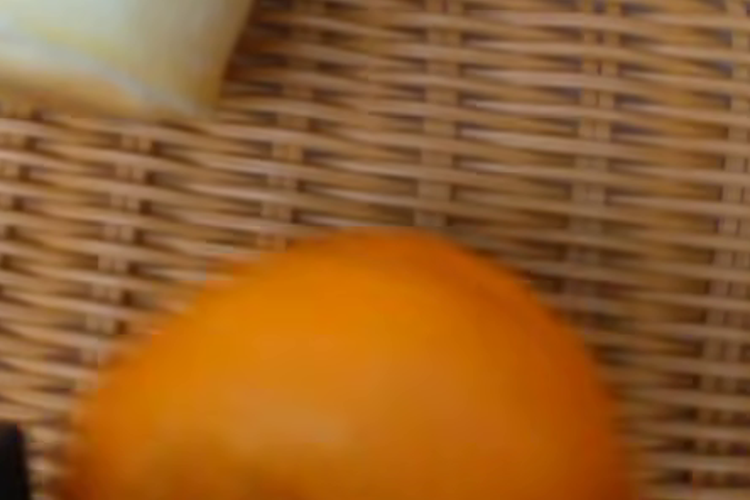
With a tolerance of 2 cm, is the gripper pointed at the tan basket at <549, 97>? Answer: no
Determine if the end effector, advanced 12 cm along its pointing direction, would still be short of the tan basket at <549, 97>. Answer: no
